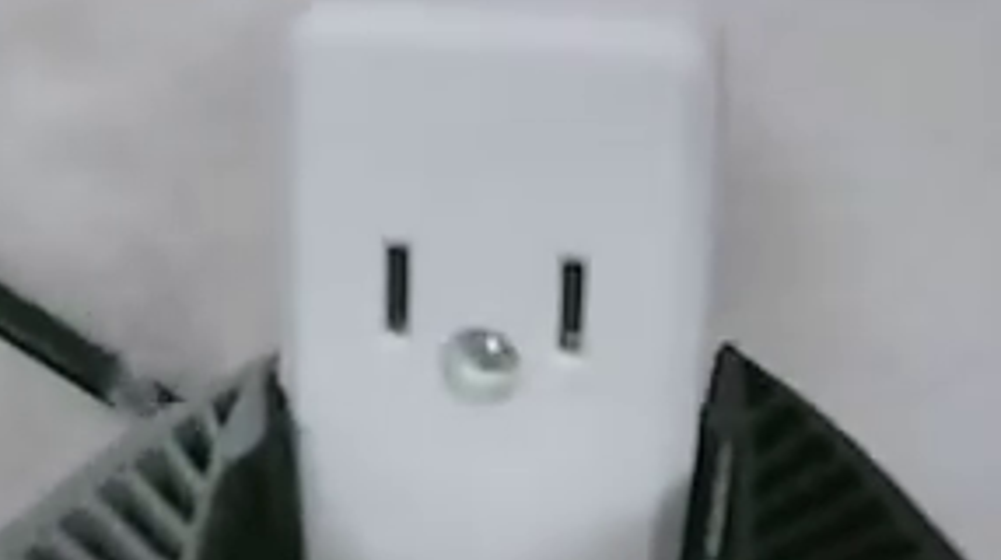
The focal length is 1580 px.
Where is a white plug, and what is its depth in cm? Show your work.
Pixel: (505, 166)
Edge pixels: (284, 367), (701, 379)
Size in pixels = √((701 - 284)² + (379 - 367)²) = 417 px
Real size ≈ 2.9 cm
Distance = focal length · real size / size in pixels = 1580 · 2.9 / 417 = 11.0 cm
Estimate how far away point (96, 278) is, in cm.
17.3
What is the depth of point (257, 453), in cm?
11.2
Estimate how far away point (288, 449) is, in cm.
11.6
